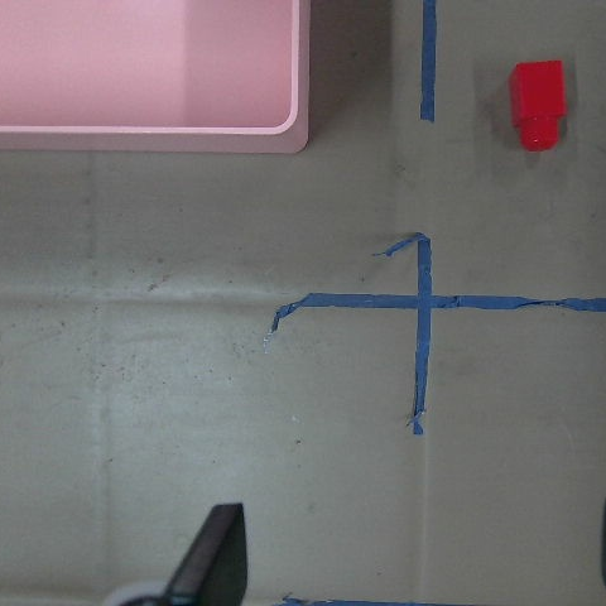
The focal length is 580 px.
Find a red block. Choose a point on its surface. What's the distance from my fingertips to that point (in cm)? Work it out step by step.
Where the fingertips would meet: pixel (422, 518), depth: about 16.0 cm
Red block: pixel (535, 82), depth: about 40.1 cm
Ahead = object depth - fingertip depth = 40.1 - 16.0 = 24.1 cm
Right of the fingertips: about 9.5 cm
Down from the fingertips: about -20.9 cm
Total distance = sqrt(ahead^2 + right^2 + down^2) = sqrt(24.1^2 + 9.5^2 + (-20.9)^2) = 33.3 cm
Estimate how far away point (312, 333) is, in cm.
44.6
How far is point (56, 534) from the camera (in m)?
0.46
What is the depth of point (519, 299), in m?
0.44
